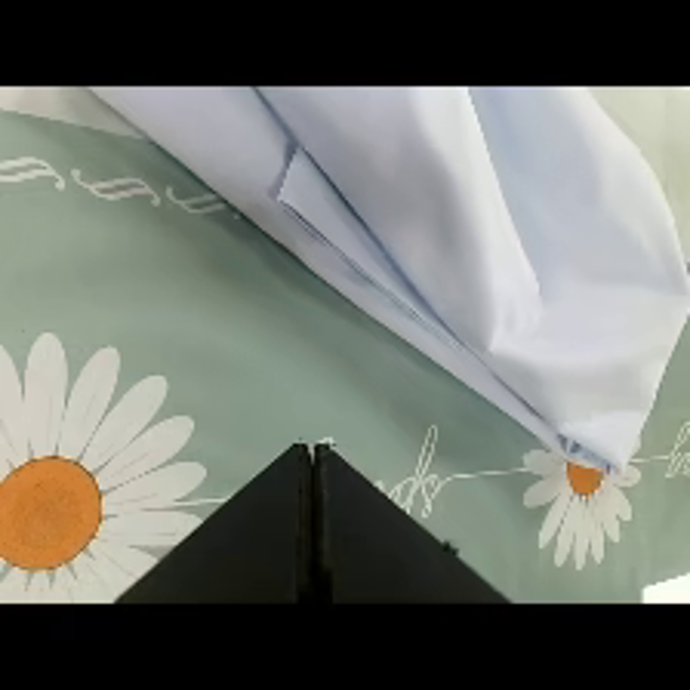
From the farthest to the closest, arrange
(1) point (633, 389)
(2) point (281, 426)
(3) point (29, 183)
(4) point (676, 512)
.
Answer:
(4) point (676, 512), (1) point (633, 389), (2) point (281, 426), (3) point (29, 183)

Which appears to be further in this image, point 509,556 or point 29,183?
point 509,556

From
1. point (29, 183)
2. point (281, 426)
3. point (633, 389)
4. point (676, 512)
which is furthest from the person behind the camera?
point (676, 512)

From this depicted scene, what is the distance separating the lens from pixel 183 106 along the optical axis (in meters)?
0.282

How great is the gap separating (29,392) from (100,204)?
7.0 cm

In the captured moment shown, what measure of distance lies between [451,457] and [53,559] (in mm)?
195

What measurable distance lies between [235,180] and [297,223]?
0.106 ft

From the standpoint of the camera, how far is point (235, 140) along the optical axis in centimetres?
29.5

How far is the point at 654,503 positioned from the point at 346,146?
1.100 ft

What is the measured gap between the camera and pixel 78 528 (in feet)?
0.840

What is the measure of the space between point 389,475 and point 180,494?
0.346 ft

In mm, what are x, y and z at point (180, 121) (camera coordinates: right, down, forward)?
(-54, -90, 281)

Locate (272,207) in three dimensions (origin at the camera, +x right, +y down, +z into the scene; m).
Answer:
(-0.020, -0.062, 0.305)

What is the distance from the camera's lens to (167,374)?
27.7 centimetres

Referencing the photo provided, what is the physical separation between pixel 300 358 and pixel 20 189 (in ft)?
0.416

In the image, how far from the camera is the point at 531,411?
376 millimetres

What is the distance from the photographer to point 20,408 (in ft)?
0.804

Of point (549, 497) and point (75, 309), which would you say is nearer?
point (75, 309)

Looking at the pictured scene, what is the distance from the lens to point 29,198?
0.248 metres

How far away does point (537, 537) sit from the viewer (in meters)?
0.408

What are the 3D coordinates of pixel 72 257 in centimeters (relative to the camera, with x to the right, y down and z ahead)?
(-8.6, -3.5, 25.6)

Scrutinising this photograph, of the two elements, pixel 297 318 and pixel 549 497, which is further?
pixel 549 497

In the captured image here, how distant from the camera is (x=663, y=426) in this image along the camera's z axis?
490 millimetres
